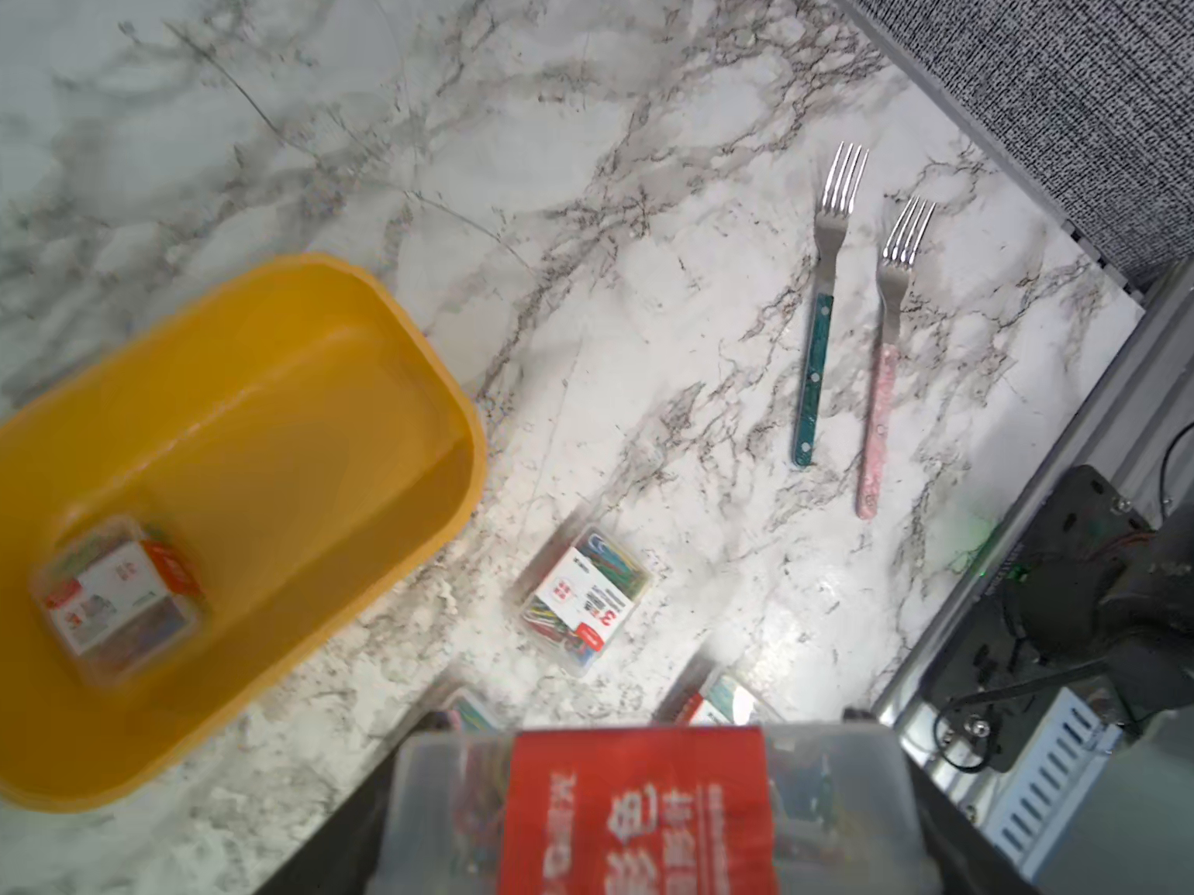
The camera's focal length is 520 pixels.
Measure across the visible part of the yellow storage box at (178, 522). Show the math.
True span ≈ 16.9 cm
Edges: (78, 377), (283, 676)
Span in the image = √((283 − 78)² + (676 − 377)²) = 363 px
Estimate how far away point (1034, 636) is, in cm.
32.9
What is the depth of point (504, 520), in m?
0.313
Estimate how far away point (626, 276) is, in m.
0.347
